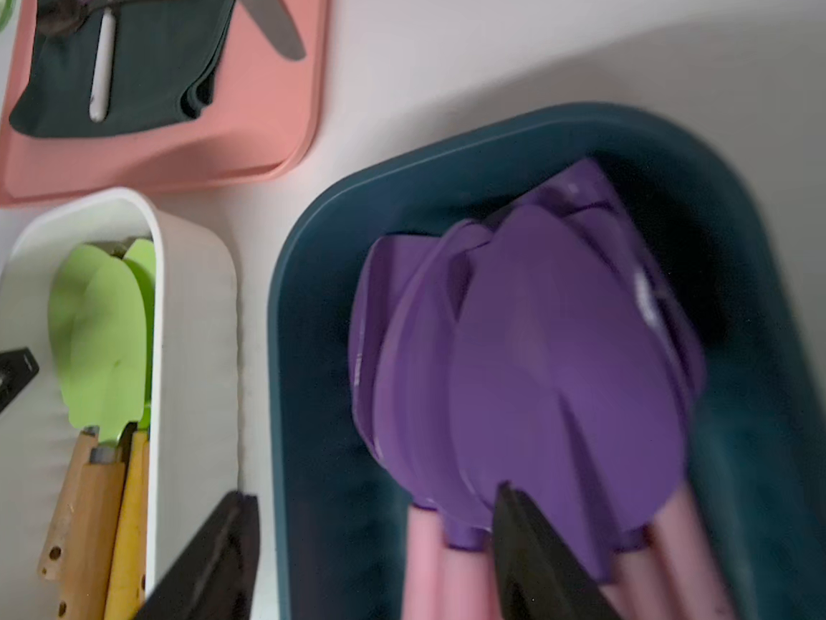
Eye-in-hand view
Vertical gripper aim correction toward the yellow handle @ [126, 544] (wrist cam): Down
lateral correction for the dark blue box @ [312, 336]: Left
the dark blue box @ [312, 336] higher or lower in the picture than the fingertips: Higher
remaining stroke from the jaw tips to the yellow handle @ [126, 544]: 11 cm
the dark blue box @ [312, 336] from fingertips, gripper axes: 3 cm left, 4 cm down, 11 cm forward
